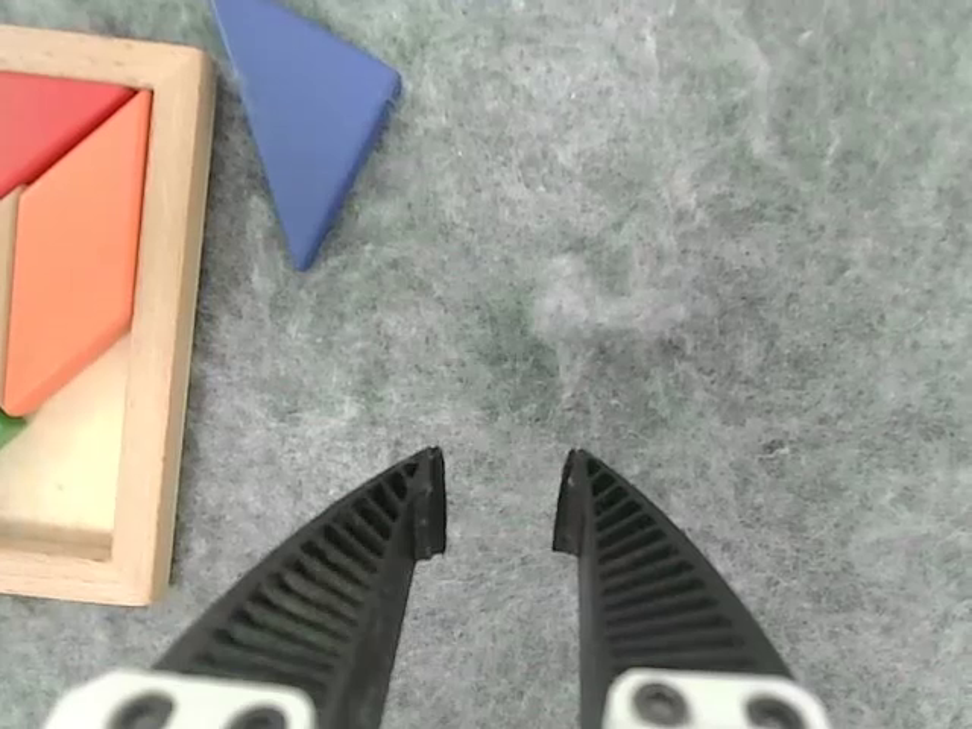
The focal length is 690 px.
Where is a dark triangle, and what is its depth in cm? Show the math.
Position in the image: (304, 105)
Edges: (252, 136), (400, 88)
Apparent span = √((400 − 252)² + (136 − 88)²) = 156 px
Actual span ≈ 3.4 cm
Depth = focal length × actual span ÷ apparent span = 690 × 3.4 ÷ 156 = 15.0 cm
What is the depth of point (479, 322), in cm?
15.8
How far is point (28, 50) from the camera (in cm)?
14.7
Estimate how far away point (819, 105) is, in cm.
15.5
